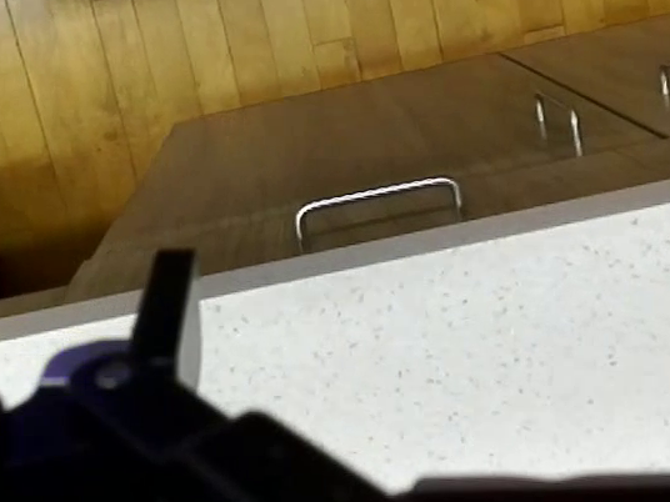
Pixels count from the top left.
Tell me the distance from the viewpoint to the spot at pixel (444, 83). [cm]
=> About 111.2 centimeters.
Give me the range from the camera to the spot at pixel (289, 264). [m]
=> About 0.483 meters.
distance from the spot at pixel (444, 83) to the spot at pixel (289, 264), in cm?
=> About 68.2 centimeters.
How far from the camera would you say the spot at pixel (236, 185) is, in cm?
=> About 80.5 centimeters.
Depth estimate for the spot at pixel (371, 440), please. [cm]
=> About 49.2 centimeters.
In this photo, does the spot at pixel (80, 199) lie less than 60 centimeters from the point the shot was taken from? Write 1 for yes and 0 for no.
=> 0
